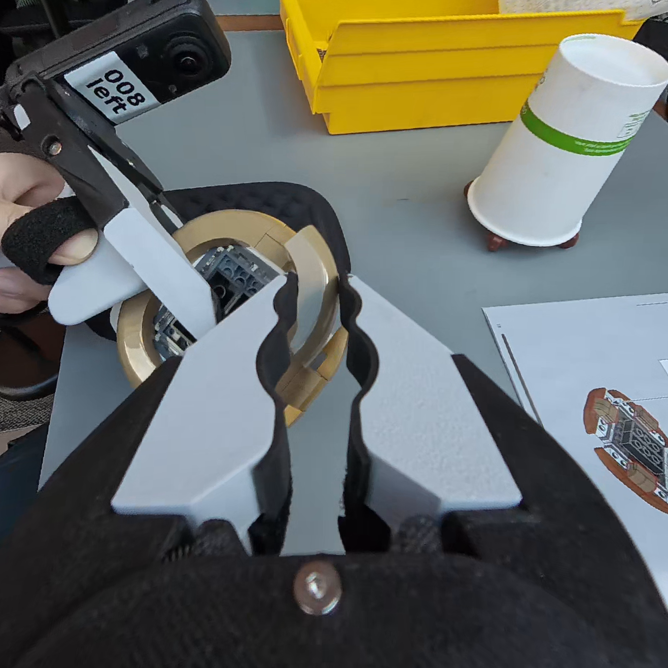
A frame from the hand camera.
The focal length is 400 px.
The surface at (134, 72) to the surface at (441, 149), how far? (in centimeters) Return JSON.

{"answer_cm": 27.7}

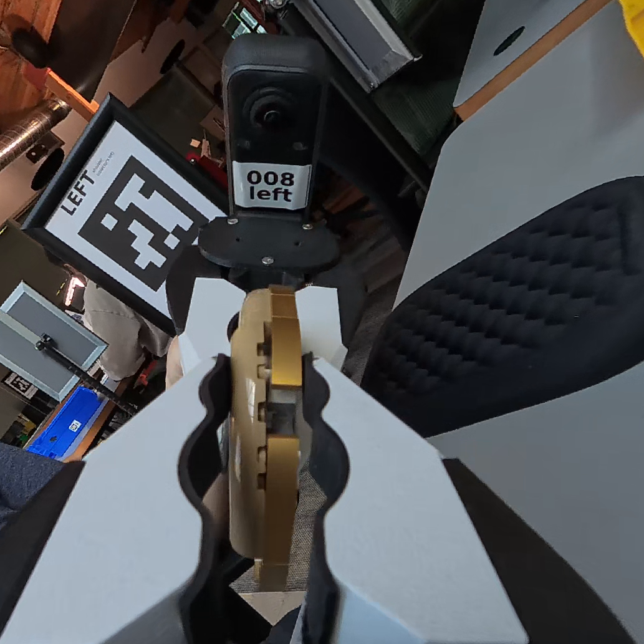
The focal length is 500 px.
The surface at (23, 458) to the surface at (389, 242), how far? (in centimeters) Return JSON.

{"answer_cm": 242.7}

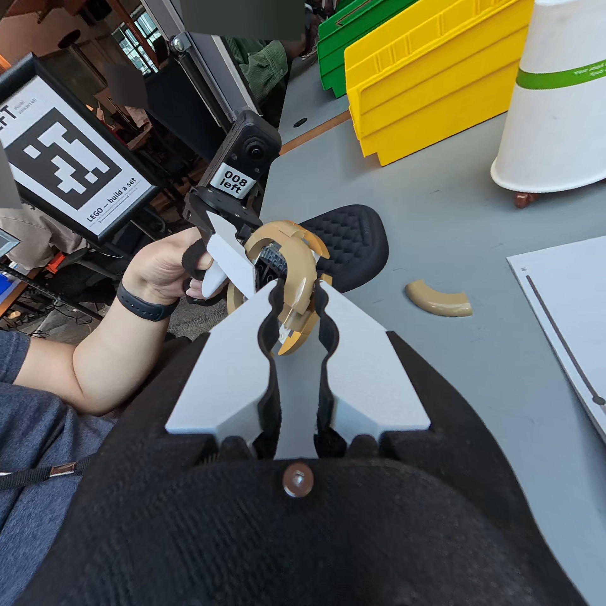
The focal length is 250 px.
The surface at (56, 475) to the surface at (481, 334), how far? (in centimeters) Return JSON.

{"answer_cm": 35.9}

